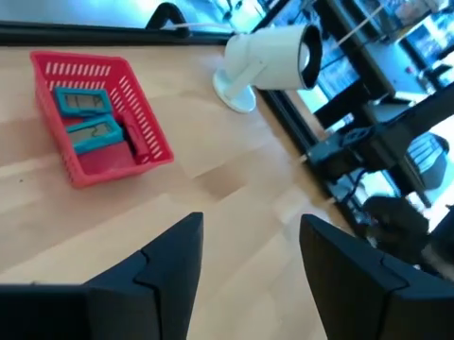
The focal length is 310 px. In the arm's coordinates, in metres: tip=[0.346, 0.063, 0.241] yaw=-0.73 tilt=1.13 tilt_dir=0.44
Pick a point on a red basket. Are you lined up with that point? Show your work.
Red basket: pixel (66, 70)
Going straight down, the gripper lands at: (55, 327)
Gap right in the image ≈ -0.077 m (as if seen from straight overhead; perspective puts the point's pixel right of the landing spot)
Gap up in the image ≈ 0.253 m
Image right, in the arm's axes = (cos(yaw), sin(yaw)) = (cos(-0.73), sin(-0.73)) = (0.745, -0.667)
Image up, in the arm's axes = (-sin(yaw), cos(yaw)) = (0.667, 0.745)
Move = gap right × image right + gap up × image up = -0.077 × (0.745, -0.667) + 0.253 × (0.667, 0.745) = (0.111, 0.240) m
New position = tip + move = (0.346, 0.063) + (0.111, 0.240) = (0.457, 0.303) m
Length of the move = √(0.111² + 0.240²) = 0.264 m
Lined up (within 0.02 m)? 0.264 ≥ 0.02, so no
